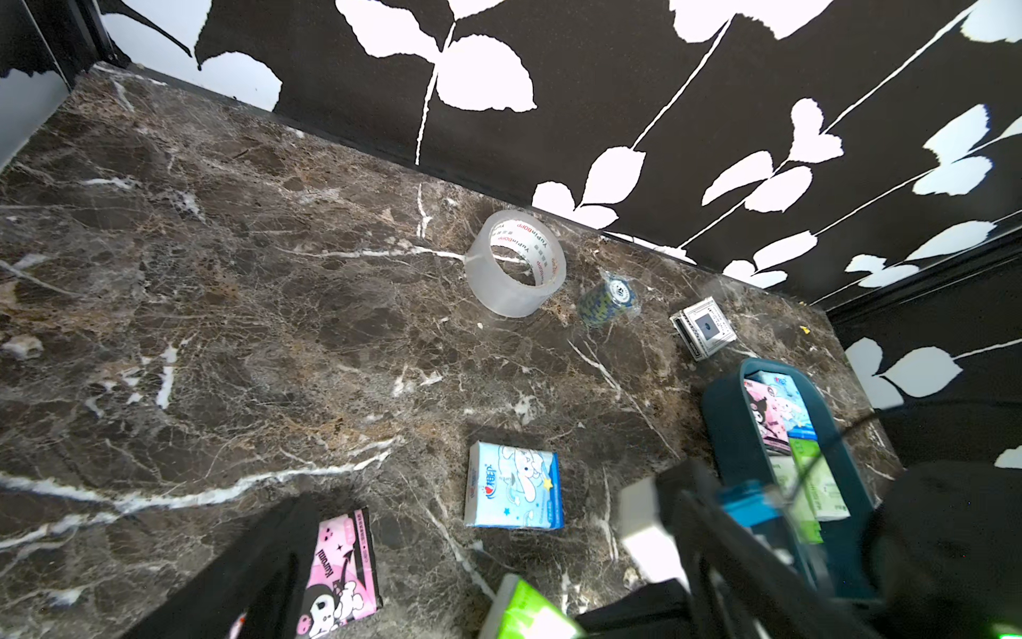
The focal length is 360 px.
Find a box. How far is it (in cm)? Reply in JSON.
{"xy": [512, 491], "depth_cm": 26.9}
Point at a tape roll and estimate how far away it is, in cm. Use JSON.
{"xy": [512, 229], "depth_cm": 39.2}
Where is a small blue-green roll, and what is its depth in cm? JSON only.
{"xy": [608, 300], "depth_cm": 38.5}
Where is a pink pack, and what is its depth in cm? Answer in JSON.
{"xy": [342, 591], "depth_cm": 20.1}
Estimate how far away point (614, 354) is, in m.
0.419
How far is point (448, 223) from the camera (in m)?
0.396
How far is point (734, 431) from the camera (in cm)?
39.0
